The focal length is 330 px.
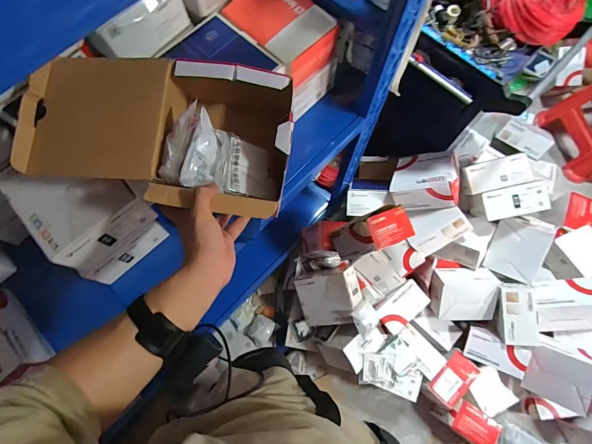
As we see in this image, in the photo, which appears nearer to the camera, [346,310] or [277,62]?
[277,62]

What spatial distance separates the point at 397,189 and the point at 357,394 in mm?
831

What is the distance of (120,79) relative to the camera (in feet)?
1.90

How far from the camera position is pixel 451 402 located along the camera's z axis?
1224mm

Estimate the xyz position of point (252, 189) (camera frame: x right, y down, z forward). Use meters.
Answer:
(-0.064, -0.049, 0.493)

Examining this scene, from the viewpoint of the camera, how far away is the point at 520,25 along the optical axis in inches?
34.19

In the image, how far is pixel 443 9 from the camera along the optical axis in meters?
0.92

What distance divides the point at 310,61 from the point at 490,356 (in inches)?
46.07

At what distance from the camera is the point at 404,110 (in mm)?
1255

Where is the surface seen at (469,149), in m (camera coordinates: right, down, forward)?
(0.793, -0.334, 1.550)

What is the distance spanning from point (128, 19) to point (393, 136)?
101.5 centimetres

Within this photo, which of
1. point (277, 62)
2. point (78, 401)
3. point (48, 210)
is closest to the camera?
point (78, 401)

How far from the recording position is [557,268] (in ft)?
4.14

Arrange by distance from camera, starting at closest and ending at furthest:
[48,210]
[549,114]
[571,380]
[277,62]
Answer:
[48,210] → [277,62] → [571,380] → [549,114]

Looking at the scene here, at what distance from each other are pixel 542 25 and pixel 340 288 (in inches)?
36.98

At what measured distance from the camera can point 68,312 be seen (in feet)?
2.19

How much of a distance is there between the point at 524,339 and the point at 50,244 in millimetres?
1359

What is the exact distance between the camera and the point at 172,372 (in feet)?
1.22

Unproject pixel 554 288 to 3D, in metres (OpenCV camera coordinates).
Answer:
(0.884, 0.226, 1.179)

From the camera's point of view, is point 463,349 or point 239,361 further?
point 463,349

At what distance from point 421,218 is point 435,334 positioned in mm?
484

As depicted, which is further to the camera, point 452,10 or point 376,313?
point 376,313

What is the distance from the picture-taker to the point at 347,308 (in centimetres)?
117.3
